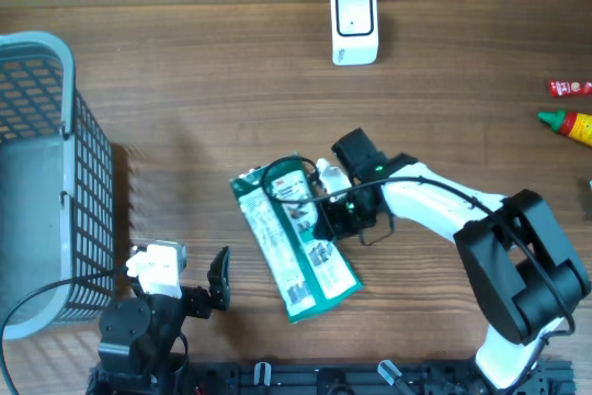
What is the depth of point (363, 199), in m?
0.696
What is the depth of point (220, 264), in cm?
69.1
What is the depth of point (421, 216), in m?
0.605
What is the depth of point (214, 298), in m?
0.694
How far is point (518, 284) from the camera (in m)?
0.469
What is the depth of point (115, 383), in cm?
59.4
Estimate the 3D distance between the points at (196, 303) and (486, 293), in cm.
37.4
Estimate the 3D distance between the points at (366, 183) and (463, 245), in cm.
23.0
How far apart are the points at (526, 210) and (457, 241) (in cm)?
7.2
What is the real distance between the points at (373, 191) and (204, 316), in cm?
29.0
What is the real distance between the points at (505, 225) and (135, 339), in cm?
41.1
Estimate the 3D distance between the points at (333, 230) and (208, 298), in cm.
22.1
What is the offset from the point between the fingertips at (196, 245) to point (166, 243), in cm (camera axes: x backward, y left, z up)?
-0.6, 4.8, 0.3
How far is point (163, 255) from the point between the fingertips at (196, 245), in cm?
5.3
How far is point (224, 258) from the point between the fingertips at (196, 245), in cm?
6.2
